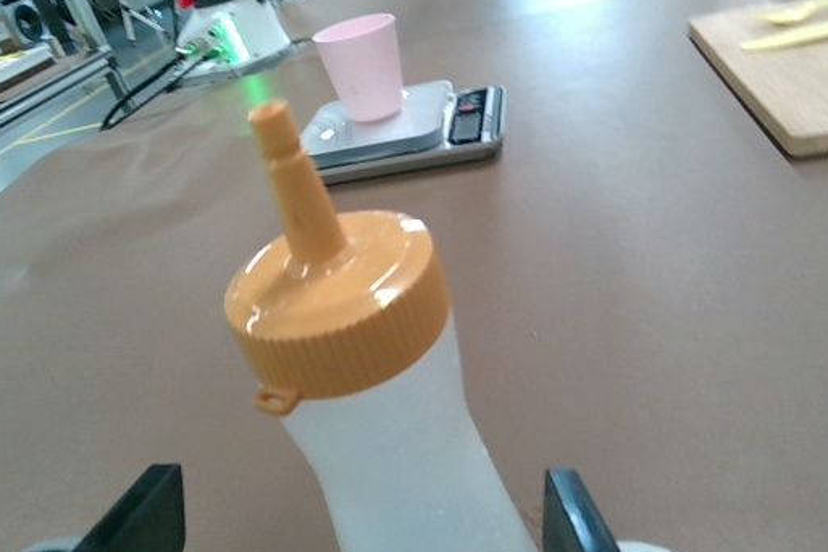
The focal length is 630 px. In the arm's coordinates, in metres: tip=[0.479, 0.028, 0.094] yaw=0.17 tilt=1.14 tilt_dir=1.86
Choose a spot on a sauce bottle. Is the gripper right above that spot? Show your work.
Sauce bottle: at (399, 486)
Where the gripper would land: (369, 481)
Gap right in the image ≈ 0.010 m
Gap up in the image ≈ -0.007 m
Image right, in the arm's axes = (cos(yaw), sin(yaw)) = (cos(0.17), sin(0.17)) = (0.986, 0.169)
Image up, in the arm's axes = (-sin(yaw), cos(yaw)) = (-0.169, 0.986)
Move = gap right * image right + gap up * image up = 0.010 * (0.986, 0.169) + (-0.007) * (-0.169, 0.986) = (0.011, -0.005) m
Goal = tip + move = (0.479, 0.028) + (0.011, -0.005) = (0.490, 0.023) m
Length of the move = sqrt(0.011^2 + (-0.005)^2) = 0.012 m
Lined up (within 0.02 m)? 0.012 < 0.02, so yes
